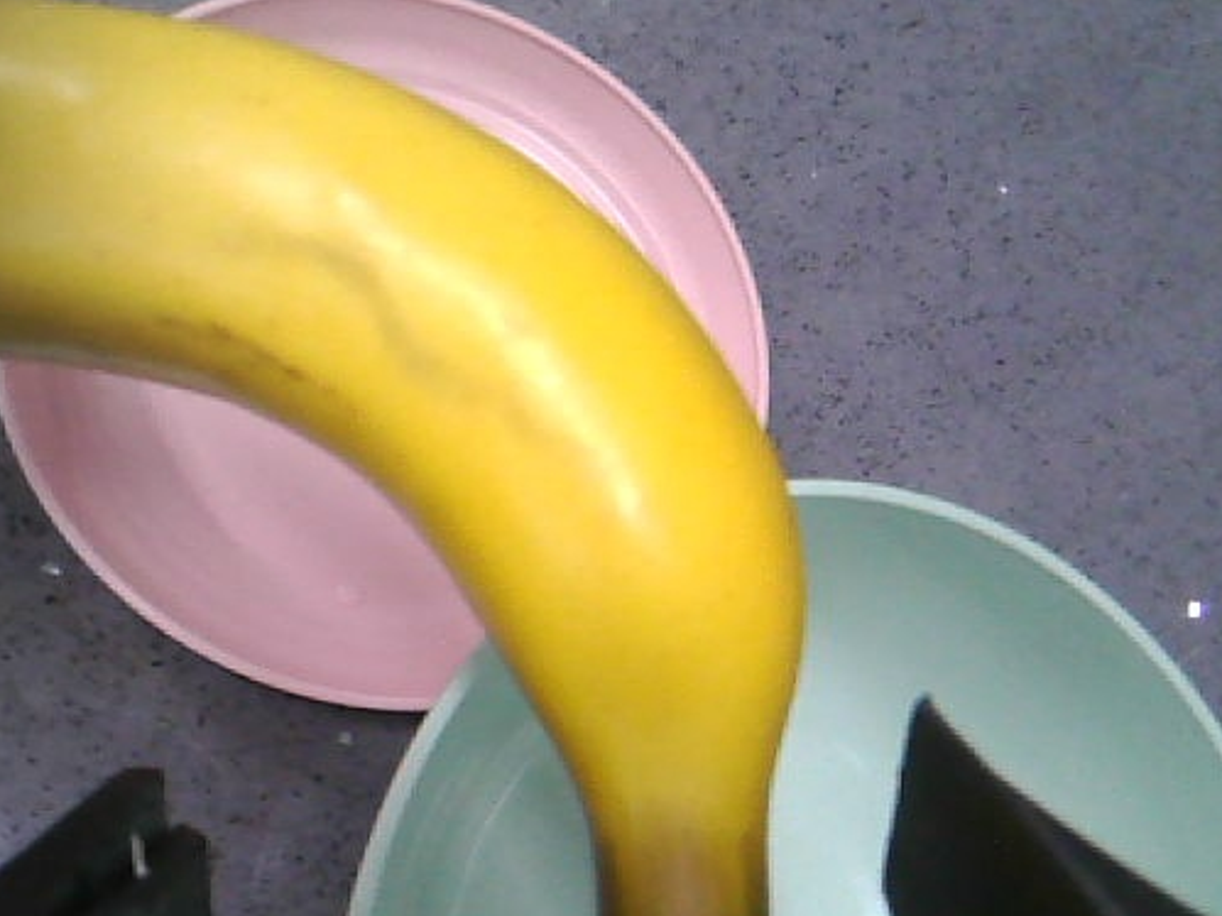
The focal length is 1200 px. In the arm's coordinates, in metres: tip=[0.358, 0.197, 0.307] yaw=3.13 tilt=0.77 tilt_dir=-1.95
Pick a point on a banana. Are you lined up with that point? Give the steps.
Banana: pixel (135, 192)
Where the gripper would land, going straight down: (372, 897)
Gap right in the image ≈ -0.043 m
Gap up in the image ≈ 0.063 m
Image right, in the arm's axes = (cos(yaw), sin(yaw)) = (cos(3.13), sin(3.13)) = (-1.000, 0.012)
Image up, in the arm's axes = (-sin(yaw), cos(yaw)) = (-0.012, -1.000)
Move = gap right × image right + gap up × image up = -0.043 × (-1.000, 0.012) + 0.063 × (-0.012, -1.000) = (0.042, -0.064) m
Target = tip + move = (0.358, 0.197) + (0.042, -0.064) = (0.400, 0.133) m
Length of the move = √(0.042² + (-0.064)²) = 0.077 m
Lined up (within 0.02 m)? 0.077 ≥ 0.02, so no
